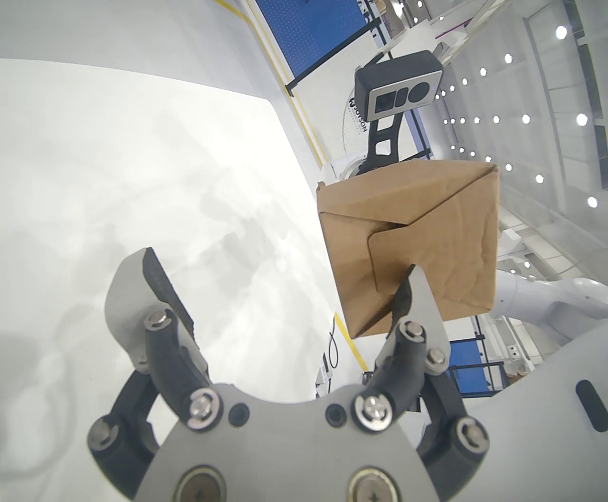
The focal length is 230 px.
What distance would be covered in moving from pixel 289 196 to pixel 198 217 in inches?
11.84

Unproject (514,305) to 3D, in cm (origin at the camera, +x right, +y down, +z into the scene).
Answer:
(42.2, 9.5, 40.2)

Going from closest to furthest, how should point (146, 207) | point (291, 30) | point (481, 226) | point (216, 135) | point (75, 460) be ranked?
point (481, 226)
point (75, 460)
point (146, 207)
point (216, 135)
point (291, 30)

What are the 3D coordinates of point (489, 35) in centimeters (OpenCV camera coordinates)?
(387.5, -427.0, 384.5)

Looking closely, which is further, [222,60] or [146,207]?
[222,60]

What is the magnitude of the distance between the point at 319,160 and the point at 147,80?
107.95 inches

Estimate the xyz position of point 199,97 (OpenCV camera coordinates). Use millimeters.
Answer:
(-158, -273, 383)

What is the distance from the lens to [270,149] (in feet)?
1.808

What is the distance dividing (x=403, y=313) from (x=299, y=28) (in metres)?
3.334

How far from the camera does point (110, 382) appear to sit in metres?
0.182

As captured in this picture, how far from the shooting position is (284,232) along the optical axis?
0.510m

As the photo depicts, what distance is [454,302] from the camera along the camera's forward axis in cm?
12.0

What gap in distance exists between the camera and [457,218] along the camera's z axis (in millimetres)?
100

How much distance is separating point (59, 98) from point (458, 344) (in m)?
4.047

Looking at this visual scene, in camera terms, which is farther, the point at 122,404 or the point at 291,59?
the point at 291,59

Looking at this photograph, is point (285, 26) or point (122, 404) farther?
point (285, 26)

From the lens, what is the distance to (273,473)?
0.154ft

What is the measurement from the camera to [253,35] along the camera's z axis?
2.306m

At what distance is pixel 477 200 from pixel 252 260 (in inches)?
13.04

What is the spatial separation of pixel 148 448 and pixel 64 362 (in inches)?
6.53

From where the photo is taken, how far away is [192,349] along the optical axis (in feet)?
0.249

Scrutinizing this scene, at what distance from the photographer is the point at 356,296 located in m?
0.126

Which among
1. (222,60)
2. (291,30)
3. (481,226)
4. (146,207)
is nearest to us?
(481,226)
